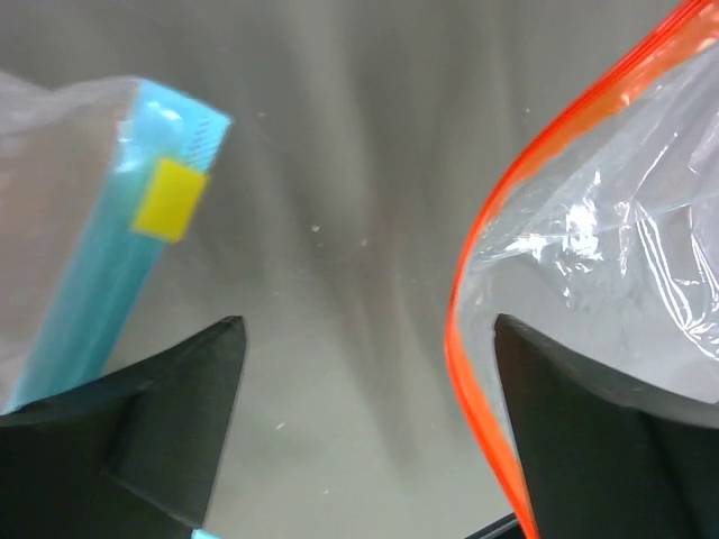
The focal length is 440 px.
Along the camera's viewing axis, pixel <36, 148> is 133mm out.
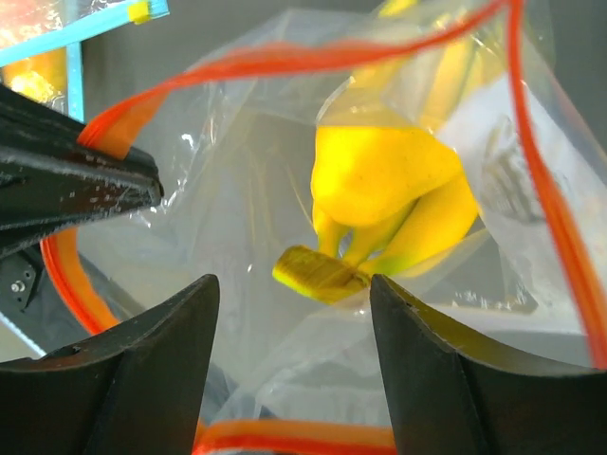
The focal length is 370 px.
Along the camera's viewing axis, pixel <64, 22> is 251mm out.
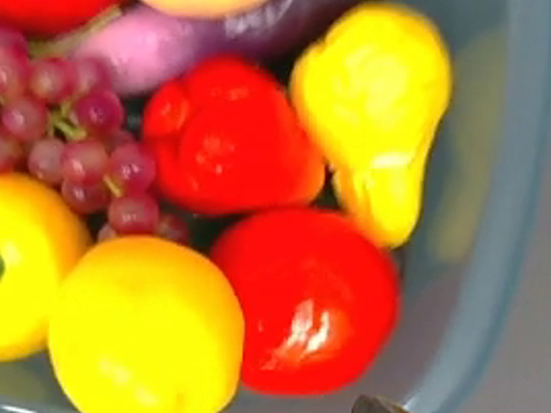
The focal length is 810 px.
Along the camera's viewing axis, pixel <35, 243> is 292mm out.
